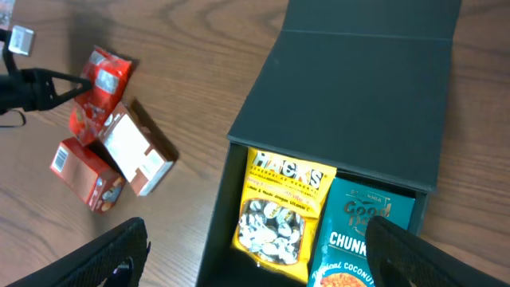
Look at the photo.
Relative to where the hand is now, is the yellow plastic snack pouch at (288, 182) left or right?
[A] right
[B] left
-> [A]
Along the gripper's axis, how far is the yellow plastic snack pouch at (288, 182) ahead of the jaws?
[A] 19 centimeters
[B] 10 centimeters
-> [A]
